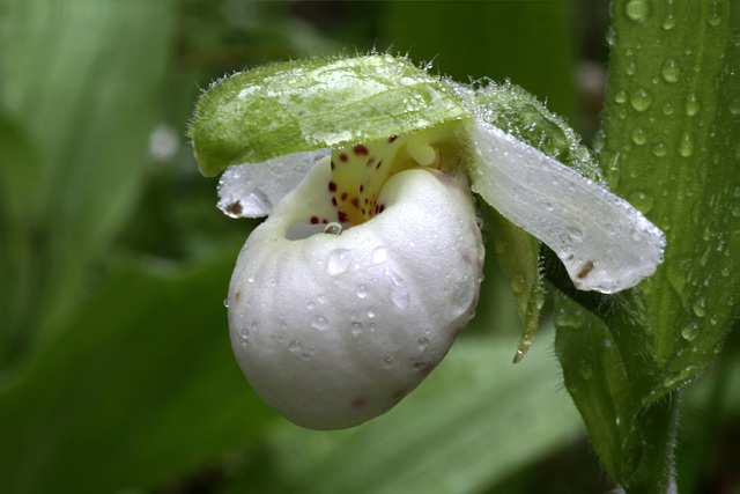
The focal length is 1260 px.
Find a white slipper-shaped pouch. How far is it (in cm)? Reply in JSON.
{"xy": [355, 296], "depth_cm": 7.2}
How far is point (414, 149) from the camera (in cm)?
8.1
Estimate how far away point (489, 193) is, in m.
0.078
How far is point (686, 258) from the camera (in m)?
0.083
